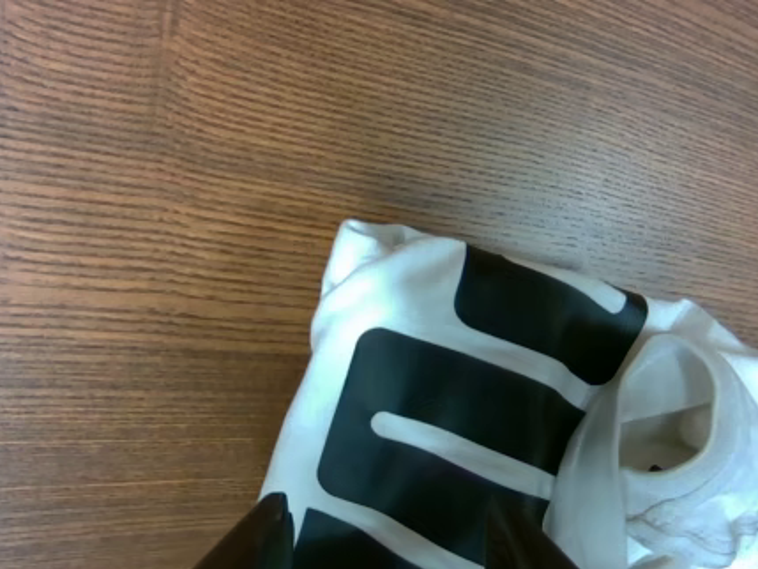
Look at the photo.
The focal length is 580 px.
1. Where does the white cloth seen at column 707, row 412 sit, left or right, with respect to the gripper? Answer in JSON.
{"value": "right"}
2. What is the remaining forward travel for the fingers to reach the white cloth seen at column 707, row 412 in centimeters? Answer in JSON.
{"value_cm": 6.8}
